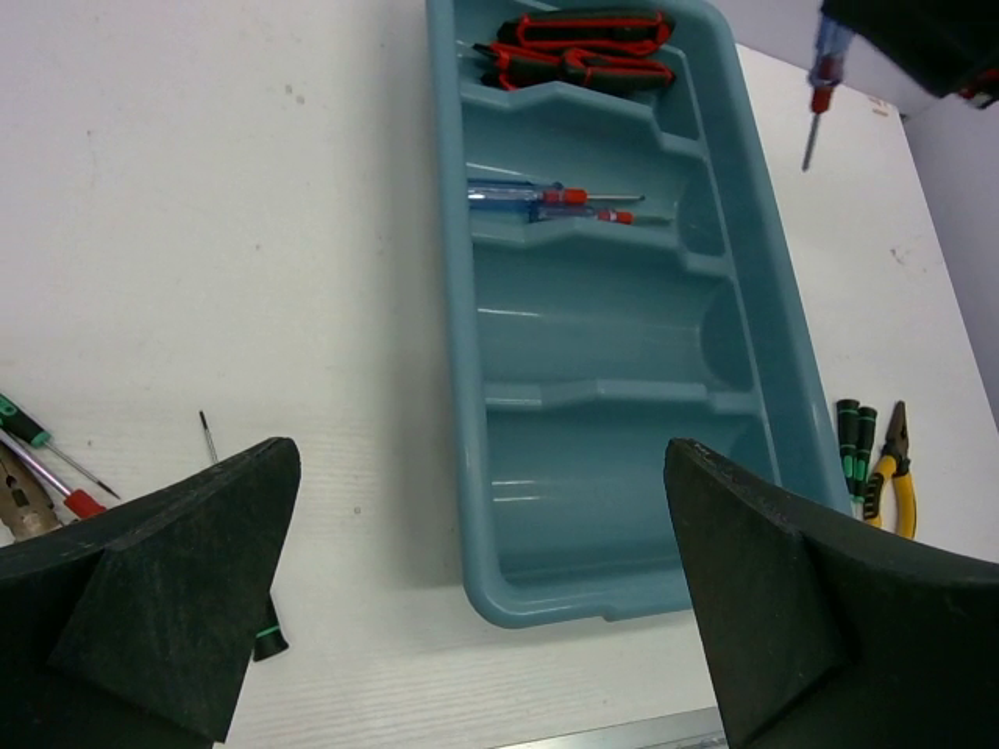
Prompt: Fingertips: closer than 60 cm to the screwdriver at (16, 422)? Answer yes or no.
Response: yes

